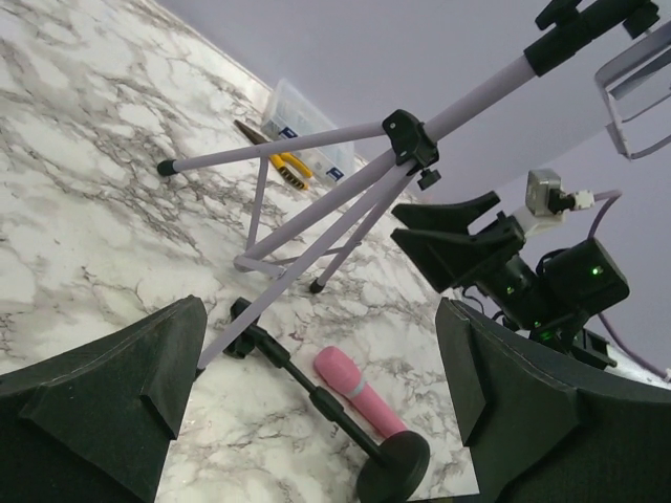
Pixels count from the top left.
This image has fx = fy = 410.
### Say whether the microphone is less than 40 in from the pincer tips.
yes

